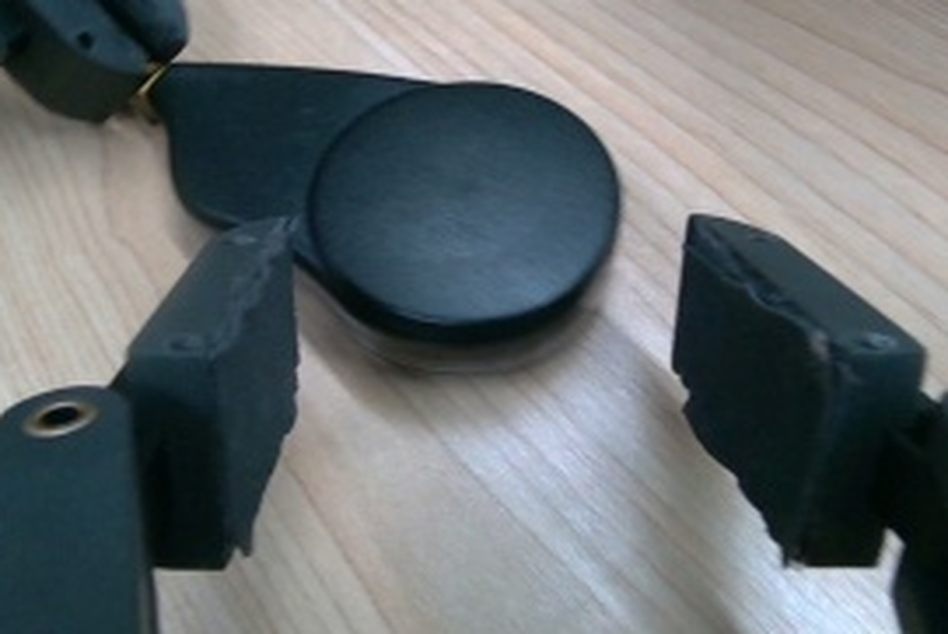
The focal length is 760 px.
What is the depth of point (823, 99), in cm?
14.3
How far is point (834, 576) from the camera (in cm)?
9.5
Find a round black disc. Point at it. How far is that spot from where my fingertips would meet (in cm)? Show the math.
Where the fingertips would meet: pixel (485, 271), depth ≈ 11.2 cm
Round black disc: pixel (460, 211), depth ≈ 10.0 cm
Ahead = object depth − fingertip depth = 10.0 − 11.2 = -1.2 cm
Right of the fingertips ≈ -0.4 cm
Down from the fingertips ≈ -0.9 cm
Distance = √(ahead² + right² + down²) = √((-1.2)² + (-0.4)² + (-0.9)²) = 1.6 cm
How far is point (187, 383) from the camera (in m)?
0.06
